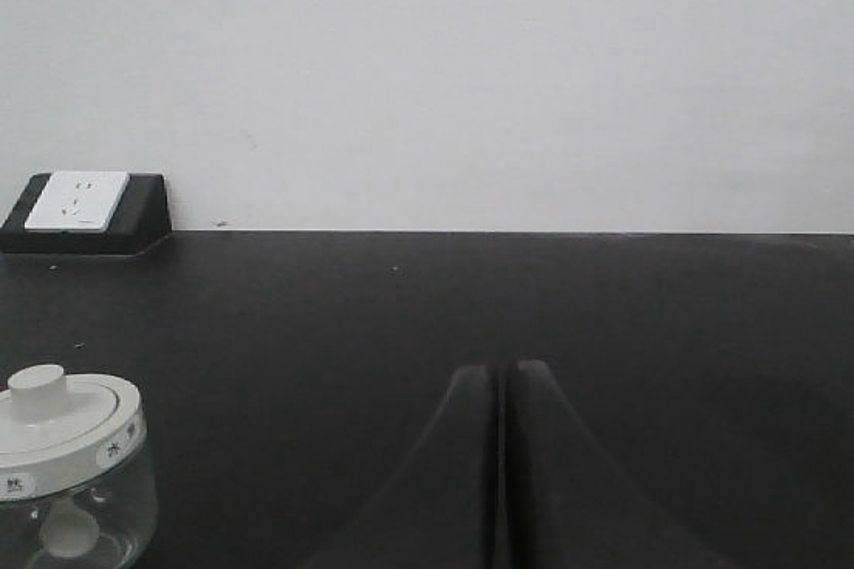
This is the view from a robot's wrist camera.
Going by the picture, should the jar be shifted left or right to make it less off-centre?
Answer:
Right
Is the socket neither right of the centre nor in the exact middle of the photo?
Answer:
Yes
